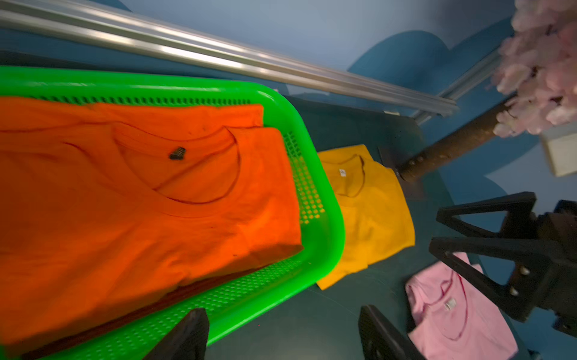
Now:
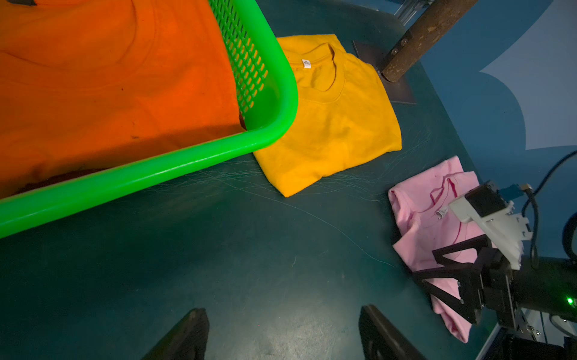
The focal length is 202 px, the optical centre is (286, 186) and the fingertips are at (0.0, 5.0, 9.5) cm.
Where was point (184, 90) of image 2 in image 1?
[264, 215]
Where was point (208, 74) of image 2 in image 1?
[281, 203]
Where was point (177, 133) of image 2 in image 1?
[259, 249]
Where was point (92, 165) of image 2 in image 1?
[209, 276]
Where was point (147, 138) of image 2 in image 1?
[241, 255]
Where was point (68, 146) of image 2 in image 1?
[199, 264]
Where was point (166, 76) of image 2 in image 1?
[254, 205]
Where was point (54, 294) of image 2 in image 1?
out of view
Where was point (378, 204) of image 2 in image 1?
[394, 296]
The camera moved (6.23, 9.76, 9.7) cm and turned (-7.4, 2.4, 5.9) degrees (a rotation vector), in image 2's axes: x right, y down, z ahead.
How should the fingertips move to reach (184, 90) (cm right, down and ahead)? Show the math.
Same point in image 1: (264, 215)
Lens distortion: small, but non-square pixels can throw off triangulation
Estimated depth ≈ 20.8 cm
Right of the camera ≈ -10.6 cm
Down from the camera ≈ -9.3 cm
Offset = (right, down, depth) - fingertips = (-10.6, -9.3, 20.8) - (0.0, 5.0, 9.5) = (-10.6, -14.3, 11.3) cm
Between the fingers? no
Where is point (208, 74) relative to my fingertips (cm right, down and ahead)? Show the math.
Same point in image 1: (281, 203)
Lens distortion: small, but non-square pixels can throw off triangulation
Estimated depth ≈ 22.1 cm
Right of the camera ≈ -8.6 cm
Down from the camera ≈ -11.6 cm
Offset = (right, down, depth) - fingertips = (-8.6, -11.6, 22.1) - (0.0, 5.0, 9.5) = (-8.6, -16.6, 12.6) cm
Between the fingers? no
